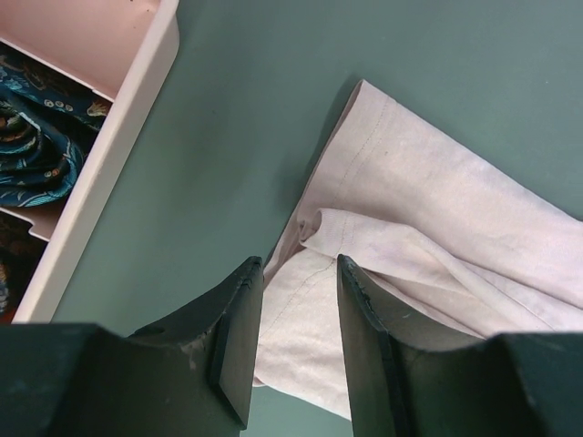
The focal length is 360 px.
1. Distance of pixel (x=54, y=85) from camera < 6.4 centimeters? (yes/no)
No.
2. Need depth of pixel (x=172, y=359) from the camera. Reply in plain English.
I'd say 4.8 centimeters.
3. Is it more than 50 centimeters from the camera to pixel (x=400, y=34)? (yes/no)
No.
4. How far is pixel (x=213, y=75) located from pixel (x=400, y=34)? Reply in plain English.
Around 11.8 centimeters, point to point.
